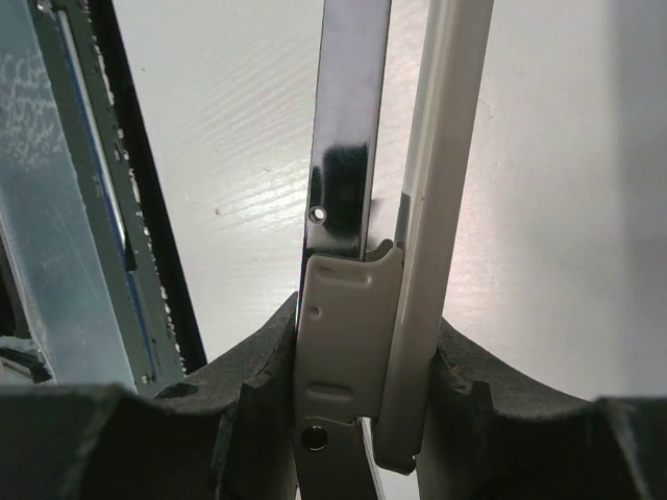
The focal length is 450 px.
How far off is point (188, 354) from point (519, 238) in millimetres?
304

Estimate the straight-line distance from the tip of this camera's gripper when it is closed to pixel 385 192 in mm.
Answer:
66

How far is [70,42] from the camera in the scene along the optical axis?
395 mm

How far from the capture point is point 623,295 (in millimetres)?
138

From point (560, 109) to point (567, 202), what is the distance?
3.0cm

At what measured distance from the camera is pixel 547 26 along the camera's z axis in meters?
0.137

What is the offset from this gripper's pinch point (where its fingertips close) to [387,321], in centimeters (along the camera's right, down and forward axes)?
(0.3, -0.2, -5.4)

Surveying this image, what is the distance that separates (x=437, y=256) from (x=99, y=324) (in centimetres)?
51.2

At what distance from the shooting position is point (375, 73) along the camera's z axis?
95 mm

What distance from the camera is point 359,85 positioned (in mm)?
97

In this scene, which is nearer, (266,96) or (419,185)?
(419,185)

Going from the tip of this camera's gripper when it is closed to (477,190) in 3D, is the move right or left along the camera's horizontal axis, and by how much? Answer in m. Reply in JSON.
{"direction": "right", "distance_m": 0.046}

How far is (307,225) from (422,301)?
30mm

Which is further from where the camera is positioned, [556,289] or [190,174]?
[190,174]

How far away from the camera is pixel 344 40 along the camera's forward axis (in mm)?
96

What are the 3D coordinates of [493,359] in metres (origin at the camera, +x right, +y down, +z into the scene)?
(0.032, 0.022, 0.087)

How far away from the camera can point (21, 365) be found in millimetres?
779

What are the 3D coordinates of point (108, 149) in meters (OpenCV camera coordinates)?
(-0.190, -0.086, 0.392)

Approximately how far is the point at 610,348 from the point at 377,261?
0.337 feet

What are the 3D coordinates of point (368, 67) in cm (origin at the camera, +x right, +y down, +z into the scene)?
(0.8, -3.9, 9.6)

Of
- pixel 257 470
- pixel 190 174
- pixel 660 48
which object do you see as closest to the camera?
pixel 257 470

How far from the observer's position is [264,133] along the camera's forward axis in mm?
248

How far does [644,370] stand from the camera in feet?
0.455

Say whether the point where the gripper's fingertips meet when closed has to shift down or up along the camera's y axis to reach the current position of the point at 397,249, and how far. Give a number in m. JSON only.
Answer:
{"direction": "up", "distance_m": 0.017}

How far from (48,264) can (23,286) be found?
0.184m

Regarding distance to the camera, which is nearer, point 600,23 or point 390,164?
point 600,23

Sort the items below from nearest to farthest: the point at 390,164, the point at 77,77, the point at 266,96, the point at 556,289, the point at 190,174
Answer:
the point at 556,289, the point at 390,164, the point at 266,96, the point at 190,174, the point at 77,77
